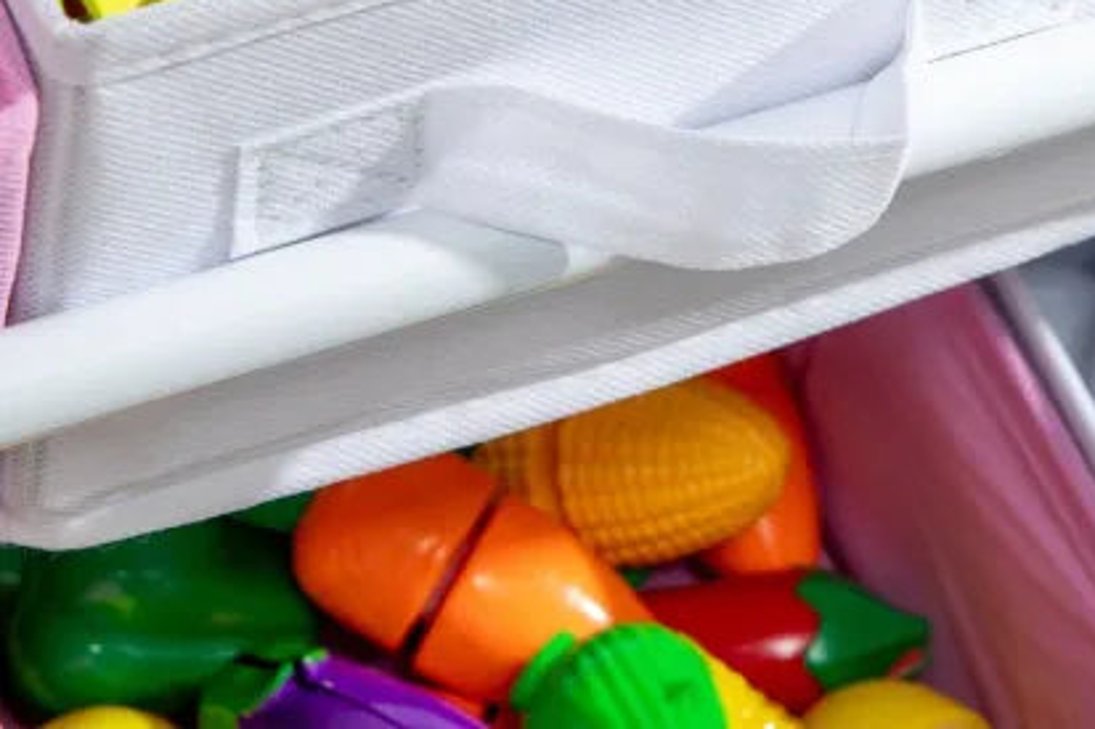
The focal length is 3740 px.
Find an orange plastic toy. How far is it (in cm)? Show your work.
Location: (452, 573)
Edge pixels: (298, 528), (642, 618)
Size in the image = √((642 − 298)² + (618 − 528)²) = 356 px
True size ≈ 6.8 cm
Distance = focal length × true size / size in the image = 3740 × 6.8 / 356 = 71.4 cm
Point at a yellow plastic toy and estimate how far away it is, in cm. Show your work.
Location: (650, 470)
Edge pixels: (497, 478), (786, 462)
Size in the image = √((786 − 497)² + (478 − 462)²) = 289 px
True size ≈ 5.8 cm
Distance = focal length × true size / size in the image = 3740 × 5.8 / 289 = 75.1 cm
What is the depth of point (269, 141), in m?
0.585
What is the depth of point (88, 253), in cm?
58.8
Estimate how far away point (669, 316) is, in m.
0.650
